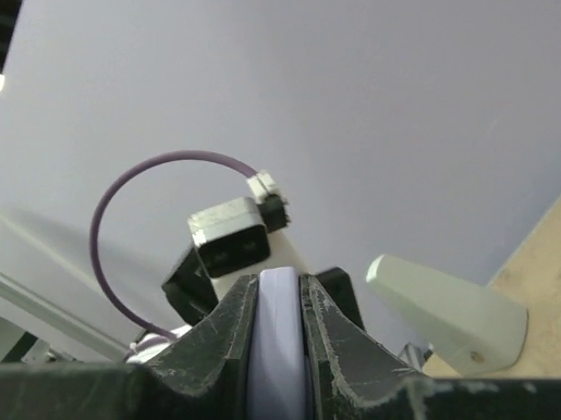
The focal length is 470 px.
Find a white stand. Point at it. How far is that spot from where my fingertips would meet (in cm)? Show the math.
Where the fingertips would meet: pixel (278, 312), depth ≈ 14.8 cm
White stand: pixel (470, 320), depth ≈ 58.2 cm
Ahead = object depth − fingertip depth = 58.2 − 14.8 = 43.4 cm
Right of the fingertips ≈ 23.1 cm
Down from the fingertips ≈ 8.8 cm
Straight-line distance = √(ahead² + right² + down²) = √(43.4² + 23.1² + 8.8²) = 49.9 cm
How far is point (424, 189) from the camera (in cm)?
76.5
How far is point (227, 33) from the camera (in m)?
0.75
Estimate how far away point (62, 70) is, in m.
0.84
